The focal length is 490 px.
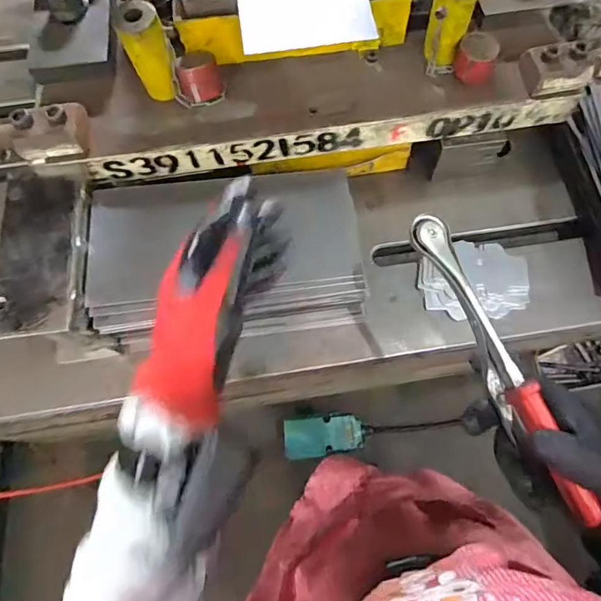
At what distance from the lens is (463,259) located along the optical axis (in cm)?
55.3

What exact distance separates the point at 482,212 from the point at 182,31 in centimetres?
41.6

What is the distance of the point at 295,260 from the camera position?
49.6 cm

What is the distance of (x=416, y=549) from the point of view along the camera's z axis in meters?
0.463

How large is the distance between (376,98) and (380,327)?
0.250 meters

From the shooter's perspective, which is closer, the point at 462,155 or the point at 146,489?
the point at 146,489

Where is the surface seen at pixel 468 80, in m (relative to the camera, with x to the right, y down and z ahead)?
(0.177, -0.231, 0.474)

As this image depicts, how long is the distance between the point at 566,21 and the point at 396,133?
38.3 cm

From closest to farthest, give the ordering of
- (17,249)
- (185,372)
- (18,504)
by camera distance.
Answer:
(185,372) < (17,249) < (18,504)

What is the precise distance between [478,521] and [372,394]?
79.6 centimetres

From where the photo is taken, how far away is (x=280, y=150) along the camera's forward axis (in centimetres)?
50.9

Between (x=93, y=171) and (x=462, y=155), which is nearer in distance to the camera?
(x=93, y=171)

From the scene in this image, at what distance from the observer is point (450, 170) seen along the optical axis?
629 mm

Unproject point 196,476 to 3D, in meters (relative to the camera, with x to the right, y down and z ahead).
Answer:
(-0.060, 0.100, 0.320)

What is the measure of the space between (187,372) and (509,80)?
0.434 meters

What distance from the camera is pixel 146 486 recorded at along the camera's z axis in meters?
0.328

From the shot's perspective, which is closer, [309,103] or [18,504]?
[309,103]

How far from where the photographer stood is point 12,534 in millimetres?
1590

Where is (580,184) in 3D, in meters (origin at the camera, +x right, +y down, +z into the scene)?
(0.340, -0.142, 0.558)

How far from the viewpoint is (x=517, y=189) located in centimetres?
61.4

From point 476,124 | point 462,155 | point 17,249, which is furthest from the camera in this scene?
point 462,155

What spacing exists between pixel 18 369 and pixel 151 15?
1.484 feet

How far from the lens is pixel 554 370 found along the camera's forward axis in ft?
2.596
